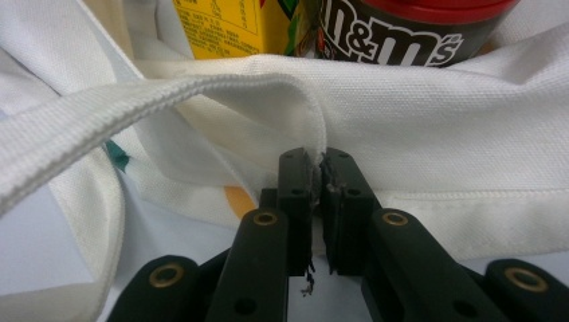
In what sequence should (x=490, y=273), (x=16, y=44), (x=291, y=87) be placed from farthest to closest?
(x=16, y=44) → (x=291, y=87) → (x=490, y=273)

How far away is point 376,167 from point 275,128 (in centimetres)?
3.7

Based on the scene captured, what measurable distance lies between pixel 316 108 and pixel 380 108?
0.025 metres

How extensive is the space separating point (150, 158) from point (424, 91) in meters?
0.096

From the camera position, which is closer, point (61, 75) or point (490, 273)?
point (490, 273)

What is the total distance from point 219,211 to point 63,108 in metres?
0.069

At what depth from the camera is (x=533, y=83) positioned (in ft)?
0.269

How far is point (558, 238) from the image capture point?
0.330 feet

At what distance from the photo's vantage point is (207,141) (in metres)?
0.090

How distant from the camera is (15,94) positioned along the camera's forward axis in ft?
0.432

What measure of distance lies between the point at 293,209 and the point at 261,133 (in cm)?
3.1

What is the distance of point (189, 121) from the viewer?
0.091 meters

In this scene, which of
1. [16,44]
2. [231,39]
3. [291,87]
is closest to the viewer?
[291,87]

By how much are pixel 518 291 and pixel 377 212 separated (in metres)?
0.030

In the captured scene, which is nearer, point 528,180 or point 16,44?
point 528,180

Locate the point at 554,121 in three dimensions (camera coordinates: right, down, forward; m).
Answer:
(0.075, -0.011, 0.080)

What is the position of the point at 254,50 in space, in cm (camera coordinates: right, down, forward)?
(-1.2, -4.4, 11.5)

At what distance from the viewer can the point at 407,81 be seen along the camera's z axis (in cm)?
9.2

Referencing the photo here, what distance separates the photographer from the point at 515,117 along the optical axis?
0.273ft

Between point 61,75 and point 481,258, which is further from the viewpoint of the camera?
point 61,75

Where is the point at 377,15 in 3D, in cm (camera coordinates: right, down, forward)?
(2.8, -4.3, 8.7)

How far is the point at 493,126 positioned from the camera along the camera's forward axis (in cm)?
9.7

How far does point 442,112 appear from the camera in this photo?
9.2 centimetres
